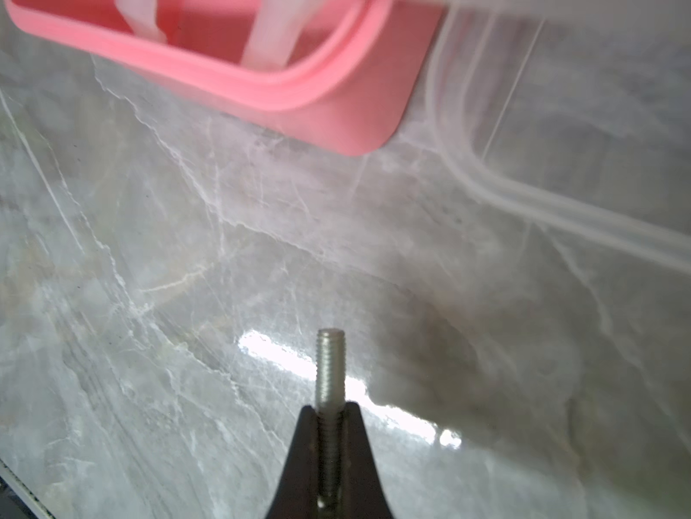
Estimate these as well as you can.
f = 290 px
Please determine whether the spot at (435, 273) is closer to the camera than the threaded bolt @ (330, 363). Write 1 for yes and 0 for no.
0
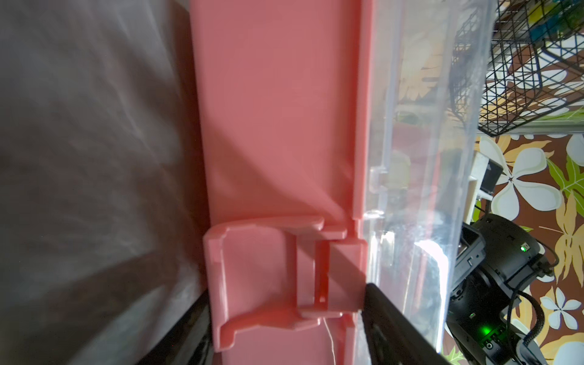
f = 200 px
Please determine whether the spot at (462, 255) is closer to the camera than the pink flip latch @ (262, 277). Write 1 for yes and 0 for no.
0
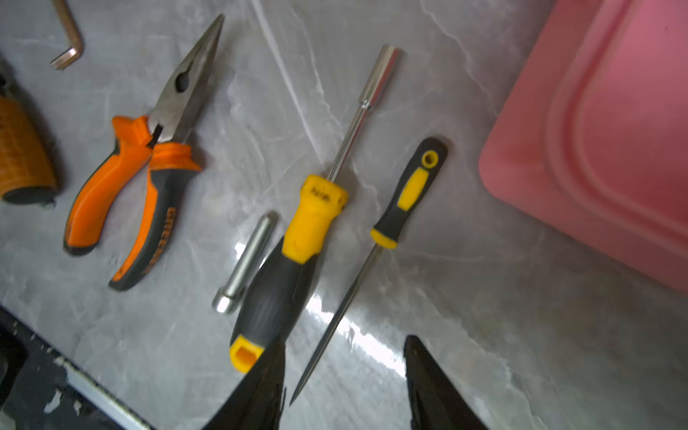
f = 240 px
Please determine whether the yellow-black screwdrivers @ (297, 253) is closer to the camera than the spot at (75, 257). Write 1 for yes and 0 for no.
1
